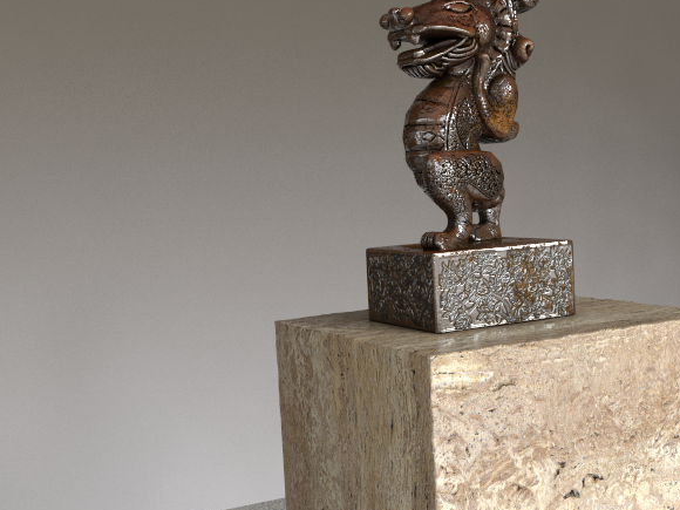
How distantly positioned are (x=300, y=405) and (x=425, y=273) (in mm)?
201

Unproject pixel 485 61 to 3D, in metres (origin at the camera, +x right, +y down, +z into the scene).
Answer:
(0.14, -0.18, 0.98)

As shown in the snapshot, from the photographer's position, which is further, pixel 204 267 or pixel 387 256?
pixel 204 267

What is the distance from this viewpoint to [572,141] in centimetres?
317

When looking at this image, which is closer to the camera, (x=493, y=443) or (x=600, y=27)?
(x=493, y=443)

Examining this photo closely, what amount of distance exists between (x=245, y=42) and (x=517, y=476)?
1.96 metres

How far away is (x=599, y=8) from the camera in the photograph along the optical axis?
3.20 meters

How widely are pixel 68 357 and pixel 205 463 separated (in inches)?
18.0

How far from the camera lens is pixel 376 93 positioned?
9.31ft

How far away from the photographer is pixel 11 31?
237 centimetres

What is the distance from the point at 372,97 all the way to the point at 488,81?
6.08 feet

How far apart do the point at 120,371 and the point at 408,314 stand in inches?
66.3

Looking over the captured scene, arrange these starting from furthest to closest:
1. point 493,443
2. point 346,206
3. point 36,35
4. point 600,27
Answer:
point 600,27 → point 346,206 → point 36,35 → point 493,443

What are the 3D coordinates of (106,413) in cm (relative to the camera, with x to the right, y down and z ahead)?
(-57, 39, 251)

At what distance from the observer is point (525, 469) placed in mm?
869

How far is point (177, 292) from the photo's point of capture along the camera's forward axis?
2.59 m

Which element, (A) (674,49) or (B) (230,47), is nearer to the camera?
(B) (230,47)

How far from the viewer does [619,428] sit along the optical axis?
36.1 inches

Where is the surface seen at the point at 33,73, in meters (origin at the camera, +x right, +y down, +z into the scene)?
(-0.71, -0.42, 2.40)

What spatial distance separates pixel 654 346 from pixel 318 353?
0.31 m

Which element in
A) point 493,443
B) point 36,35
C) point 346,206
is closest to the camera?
point 493,443

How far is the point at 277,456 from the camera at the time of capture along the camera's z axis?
2739mm

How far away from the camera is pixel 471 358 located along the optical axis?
33.0 inches
